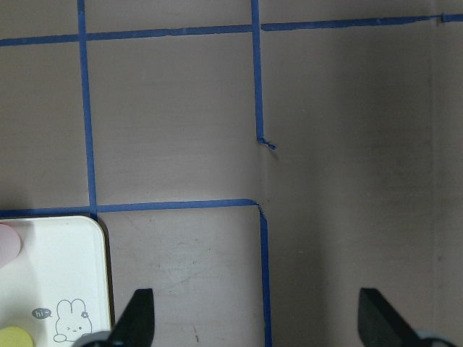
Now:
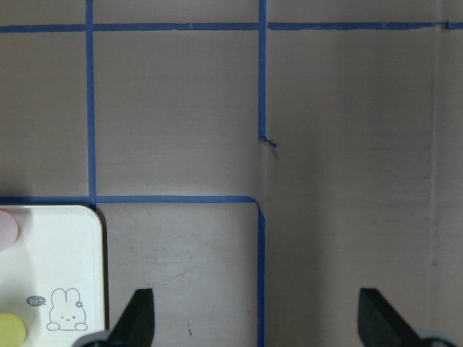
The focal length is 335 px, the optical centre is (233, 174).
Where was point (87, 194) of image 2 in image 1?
[87, 204]
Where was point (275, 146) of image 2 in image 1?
[274, 147]
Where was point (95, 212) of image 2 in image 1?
[96, 221]
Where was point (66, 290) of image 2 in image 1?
[71, 302]
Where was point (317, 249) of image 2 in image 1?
[321, 249]
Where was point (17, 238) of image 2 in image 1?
[20, 251]
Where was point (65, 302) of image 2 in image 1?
[71, 313]
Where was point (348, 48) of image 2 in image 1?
[343, 46]
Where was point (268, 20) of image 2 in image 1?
[261, 21]
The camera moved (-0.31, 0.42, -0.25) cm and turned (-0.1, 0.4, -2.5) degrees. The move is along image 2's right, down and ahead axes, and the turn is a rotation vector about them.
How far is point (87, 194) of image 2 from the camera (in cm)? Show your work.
Same point in image 1: (87, 204)
Lens distortion: small
Without the rotation = (87, 204) rotated by (0.1, -0.4, 2.5) degrees = (83, 197)
Shift in x = 83 - 87 = -4 px, too small to triangulate
Estimated depth: about 47.4 cm
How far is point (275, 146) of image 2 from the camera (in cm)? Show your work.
Same point in image 1: (274, 147)
Lens distortion: small
Without the rotation = (274, 147) rotated by (0.1, -0.4, 2.5) degrees = (273, 148)
Shift in x = 273 - 275 = -2 px, too small to triangulate
Estimated depth: about 46.6 cm
